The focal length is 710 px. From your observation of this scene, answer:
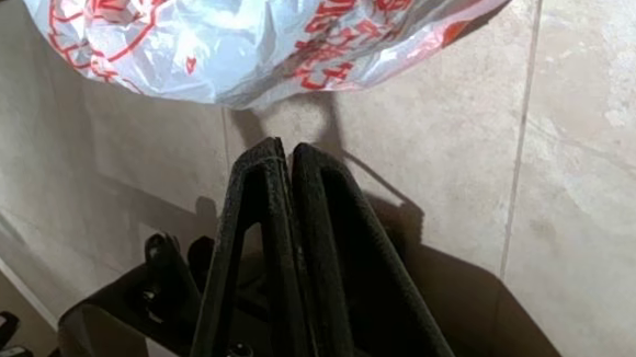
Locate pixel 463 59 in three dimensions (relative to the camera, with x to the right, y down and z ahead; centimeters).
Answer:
(10.7, -9.0, 56.3)

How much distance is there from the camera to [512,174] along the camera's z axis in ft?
1.918

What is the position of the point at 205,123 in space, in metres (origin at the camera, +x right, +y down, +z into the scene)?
(-0.128, -0.060, 0.781)

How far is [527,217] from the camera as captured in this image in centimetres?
59.3

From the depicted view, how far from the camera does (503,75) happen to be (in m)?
0.551

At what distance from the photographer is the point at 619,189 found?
53.7 centimetres

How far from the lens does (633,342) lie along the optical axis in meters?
0.585

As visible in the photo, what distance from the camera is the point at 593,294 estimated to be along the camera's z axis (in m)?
0.588

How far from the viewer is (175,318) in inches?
21.05

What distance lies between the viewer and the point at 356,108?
2.117 feet

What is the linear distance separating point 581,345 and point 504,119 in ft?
0.668

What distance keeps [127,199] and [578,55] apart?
63.0cm

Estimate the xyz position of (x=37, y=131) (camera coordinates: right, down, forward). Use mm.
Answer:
(-421, -69, 1025)

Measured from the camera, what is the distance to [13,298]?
1.342m

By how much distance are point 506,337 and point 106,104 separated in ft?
1.779

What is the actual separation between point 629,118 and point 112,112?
0.601 metres
